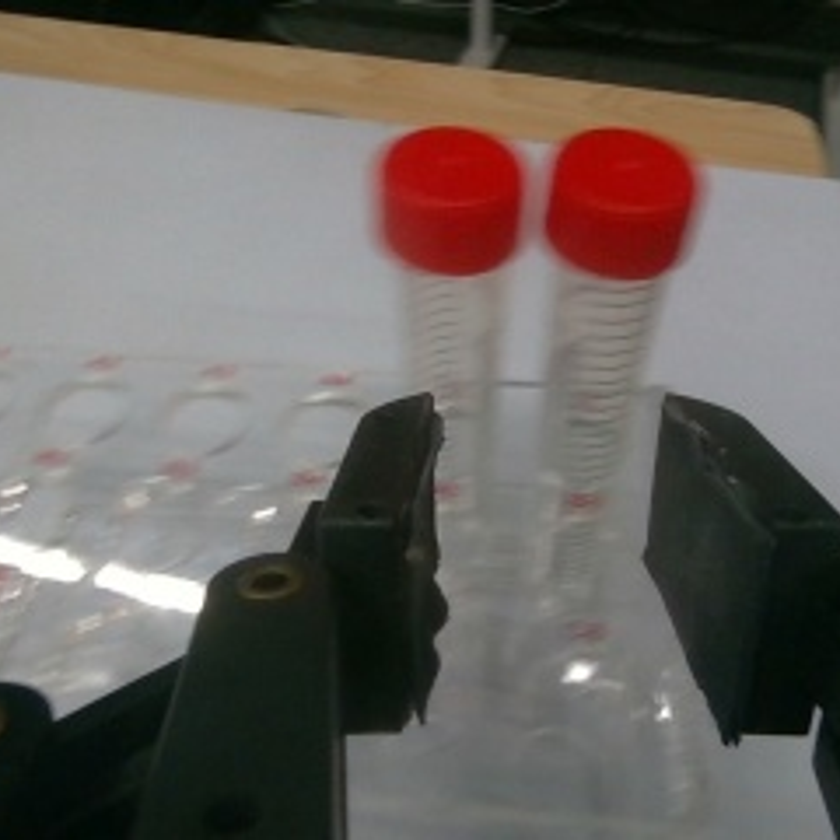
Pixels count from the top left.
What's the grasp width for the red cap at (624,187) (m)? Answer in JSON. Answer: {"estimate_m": 0.018}
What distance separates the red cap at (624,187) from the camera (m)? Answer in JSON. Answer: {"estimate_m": 0.096}
